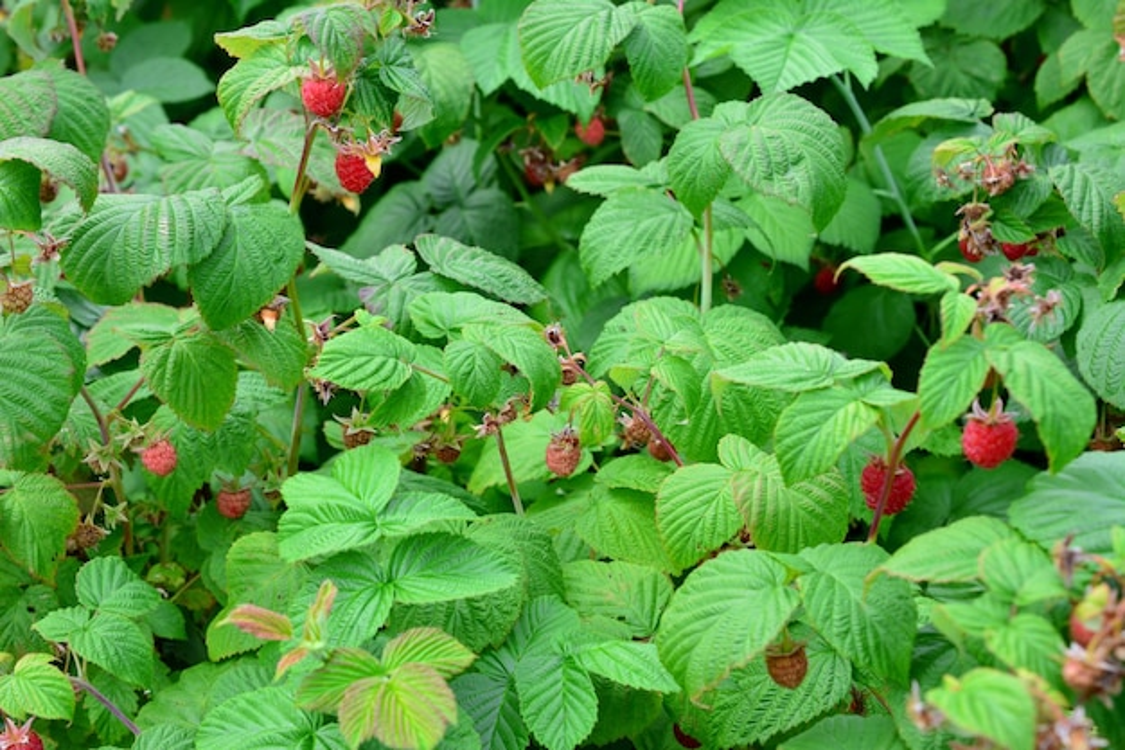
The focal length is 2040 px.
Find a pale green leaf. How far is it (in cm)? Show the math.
Position in the image: (141, 241)
Endpoints: (65, 272), (225, 205)
Apparent size = sqrt((225 - 65)^2 + (272 - 205)^2) = 173 px
Actual size ≈ 6.5 cm
Distance from the camera = focal length * actual size / apparent size = 2040 * 6.5 / 173 = 76.6 cm
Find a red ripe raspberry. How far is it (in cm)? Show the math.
Position in the image: (989, 436)
Endpoints: (983, 468), (996, 400)
Apparent size = sqrt((996 - 983)^2 + (468 - 400)^2) = 69 px
Actual size ≈ 2.2 cm
Distance from the camera = focal length * actual size / apparent size = 2040 * 2.2 / 69 = 65.0 cm
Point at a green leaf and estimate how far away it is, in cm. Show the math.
Position in the image: (797, 367)
Endpoints: (714, 375), (883, 366)
Apparent size = sqrt((883 - 714)^2 + (375 - 366)^2) = 169 px
Actual size ≈ 5.7 cm
Distance from the camera = focal length * actual size / apparent size = 2040 * 5.7 / 169 = 68.8 cm
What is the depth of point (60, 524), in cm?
80.9
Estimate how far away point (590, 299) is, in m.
1.075
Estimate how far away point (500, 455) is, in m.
0.893
